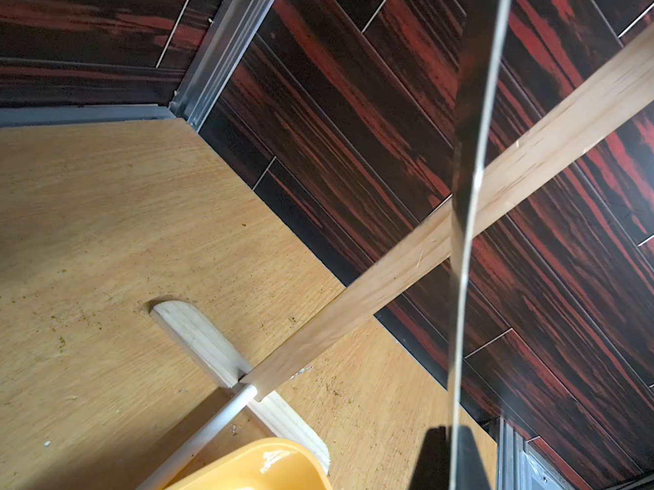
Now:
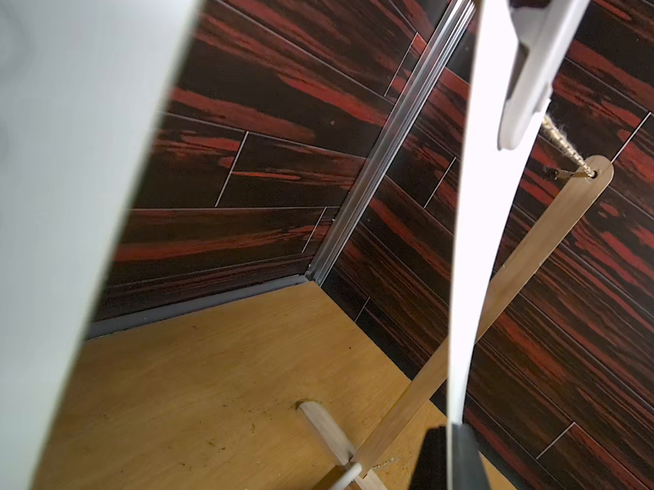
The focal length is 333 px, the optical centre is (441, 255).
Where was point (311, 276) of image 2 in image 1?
[179, 111]
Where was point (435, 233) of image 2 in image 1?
[377, 77]
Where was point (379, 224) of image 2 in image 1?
[289, 45]
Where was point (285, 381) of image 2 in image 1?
[128, 269]
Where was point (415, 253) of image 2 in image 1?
[344, 104]
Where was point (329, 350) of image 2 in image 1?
[211, 226]
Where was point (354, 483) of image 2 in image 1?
[246, 410]
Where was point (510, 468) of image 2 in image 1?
[435, 364]
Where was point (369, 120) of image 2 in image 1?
out of view
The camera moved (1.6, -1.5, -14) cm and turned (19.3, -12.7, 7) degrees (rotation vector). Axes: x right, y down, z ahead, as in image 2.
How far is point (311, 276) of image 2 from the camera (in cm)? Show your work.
Same point in image 1: (179, 111)
Lens distortion: small, but non-square pixels can throw off triangulation
Depth: about 71.2 cm
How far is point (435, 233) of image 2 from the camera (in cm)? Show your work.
Same point in image 1: (377, 77)
Lens distortion: small, but non-square pixels can throw off triangulation
Depth: about 63.3 cm
